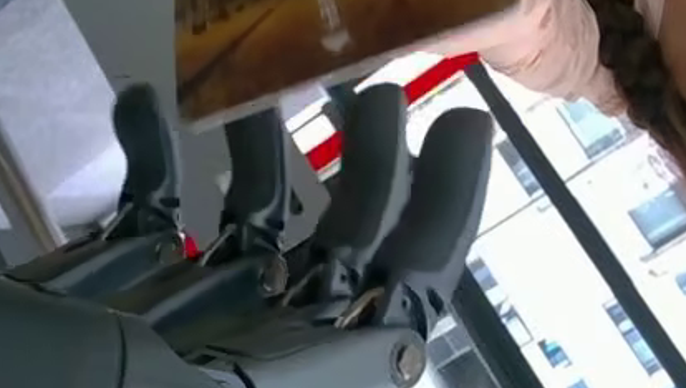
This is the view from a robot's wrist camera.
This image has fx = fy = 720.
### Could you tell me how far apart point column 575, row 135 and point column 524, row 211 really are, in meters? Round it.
The distance is about 0.5 m.

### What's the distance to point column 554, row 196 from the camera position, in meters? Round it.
I'd estimate 3.9 m.

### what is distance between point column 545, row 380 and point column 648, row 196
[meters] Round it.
My estimate is 1.1 m.

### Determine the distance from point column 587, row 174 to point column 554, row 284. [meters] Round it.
Somewhere around 0.6 m.

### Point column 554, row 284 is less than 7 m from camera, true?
Yes

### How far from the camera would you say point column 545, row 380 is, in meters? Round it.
3.7 m, roughly.

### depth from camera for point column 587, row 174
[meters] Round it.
Estimated at 3.8 m.

